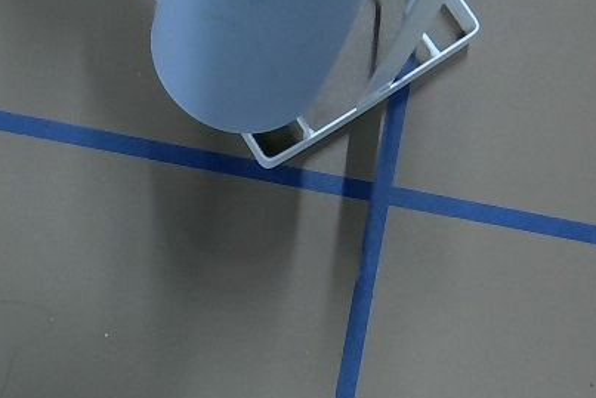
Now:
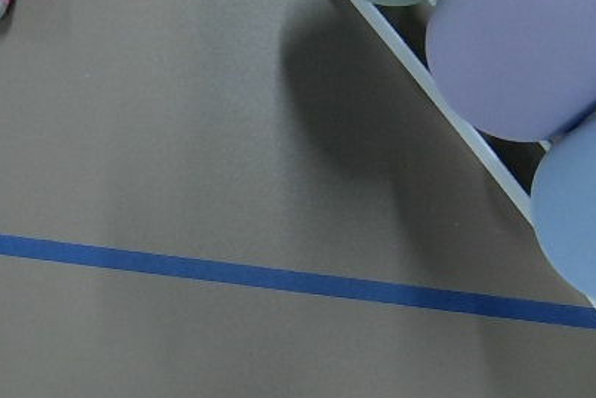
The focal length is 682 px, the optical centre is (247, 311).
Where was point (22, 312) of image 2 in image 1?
out of view
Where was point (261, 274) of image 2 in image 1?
out of view
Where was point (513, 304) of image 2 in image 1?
[185, 151]
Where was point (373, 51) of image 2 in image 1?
out of view
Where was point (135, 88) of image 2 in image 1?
out of view
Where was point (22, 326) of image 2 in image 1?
out of view
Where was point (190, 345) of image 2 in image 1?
out of view
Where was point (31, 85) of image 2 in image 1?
out of view
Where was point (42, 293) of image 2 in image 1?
out of view
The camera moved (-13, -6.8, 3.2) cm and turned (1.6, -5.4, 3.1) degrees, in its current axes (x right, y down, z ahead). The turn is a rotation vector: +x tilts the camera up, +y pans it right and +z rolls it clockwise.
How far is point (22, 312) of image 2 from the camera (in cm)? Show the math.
In image 1: out of view, so can't triangulate
Depth ≈ 33.6 cm
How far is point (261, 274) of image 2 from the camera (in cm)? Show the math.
In image 1: out of view, so can't triangulate
Depth ≈ 33.2 cm
